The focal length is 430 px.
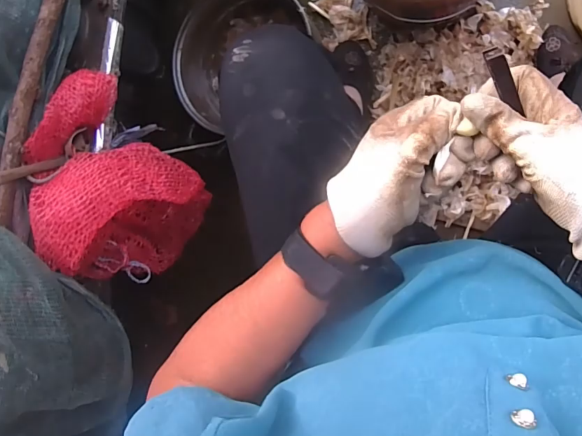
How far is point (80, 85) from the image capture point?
1.288ft

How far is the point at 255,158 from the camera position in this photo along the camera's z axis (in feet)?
1.294

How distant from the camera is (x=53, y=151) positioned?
0.406 meters

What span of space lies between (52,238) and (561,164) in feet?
1.381

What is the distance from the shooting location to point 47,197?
36.2 centimetres

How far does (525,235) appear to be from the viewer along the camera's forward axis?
376 millimetres

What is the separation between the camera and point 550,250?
1.151ft

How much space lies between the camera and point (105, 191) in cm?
37.3

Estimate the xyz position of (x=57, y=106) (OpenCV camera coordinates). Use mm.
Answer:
(-242, -101, 381)

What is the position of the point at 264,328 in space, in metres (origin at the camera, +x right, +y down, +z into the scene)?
(-0.021, 0.082, 0.314)

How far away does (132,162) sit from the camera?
1.340 feet

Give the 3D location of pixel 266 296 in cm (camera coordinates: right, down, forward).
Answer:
(-1.9, 5.9, 31.9)

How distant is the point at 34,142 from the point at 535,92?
45.1 centimetres

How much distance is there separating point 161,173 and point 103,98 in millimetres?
103

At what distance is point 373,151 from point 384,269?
4.27 inches

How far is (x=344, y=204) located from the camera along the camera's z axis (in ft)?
0.969
